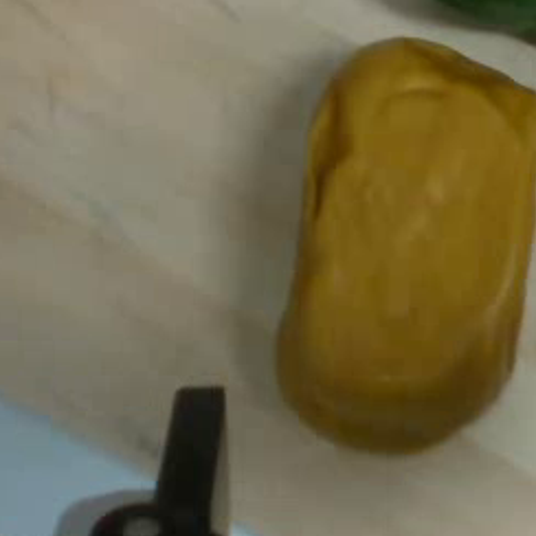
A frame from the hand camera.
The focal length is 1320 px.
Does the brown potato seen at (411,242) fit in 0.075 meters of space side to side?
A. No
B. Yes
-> B.
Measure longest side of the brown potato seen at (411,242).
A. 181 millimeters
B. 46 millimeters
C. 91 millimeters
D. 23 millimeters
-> C.
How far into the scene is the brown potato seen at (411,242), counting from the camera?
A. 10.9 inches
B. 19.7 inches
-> A.
